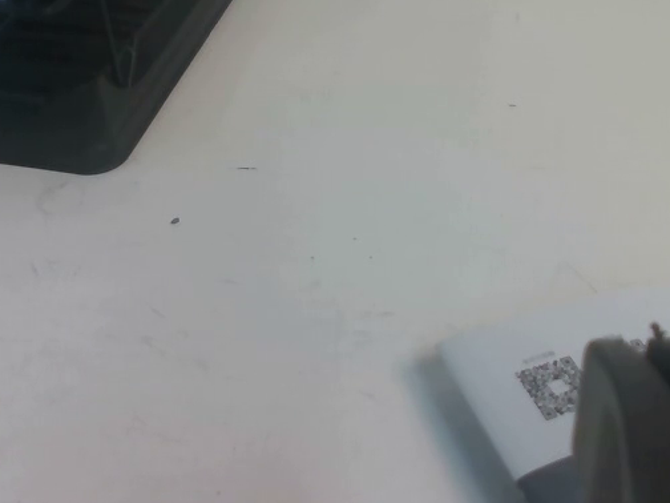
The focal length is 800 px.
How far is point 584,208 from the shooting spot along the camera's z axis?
352 millimetres

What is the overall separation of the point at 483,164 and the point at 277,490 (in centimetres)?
19.4

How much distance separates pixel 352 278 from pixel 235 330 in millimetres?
52

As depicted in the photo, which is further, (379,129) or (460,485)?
(379,129)

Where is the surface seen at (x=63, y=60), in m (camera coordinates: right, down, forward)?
(-0.125, -0.088, 0.369)

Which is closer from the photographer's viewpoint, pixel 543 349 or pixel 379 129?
pixel 543 349

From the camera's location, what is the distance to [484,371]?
26.8 centimetres

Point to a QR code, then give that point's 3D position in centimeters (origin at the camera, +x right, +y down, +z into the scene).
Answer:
(541, 381), at (6.8, 4.2, 26.4)

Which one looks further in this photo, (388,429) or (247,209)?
(247,209)

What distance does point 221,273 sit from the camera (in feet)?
1.046

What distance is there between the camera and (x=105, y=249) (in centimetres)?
32.9

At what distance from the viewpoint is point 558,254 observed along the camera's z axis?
329 mm

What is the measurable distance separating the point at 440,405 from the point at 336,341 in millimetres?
45

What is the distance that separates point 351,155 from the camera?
382 mm

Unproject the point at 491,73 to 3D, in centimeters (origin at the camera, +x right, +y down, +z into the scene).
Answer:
(8.6, -9.7, 44.1)

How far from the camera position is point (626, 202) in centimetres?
35.5

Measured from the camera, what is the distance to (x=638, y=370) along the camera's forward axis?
101 mm

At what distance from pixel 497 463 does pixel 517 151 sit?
0.583 feet
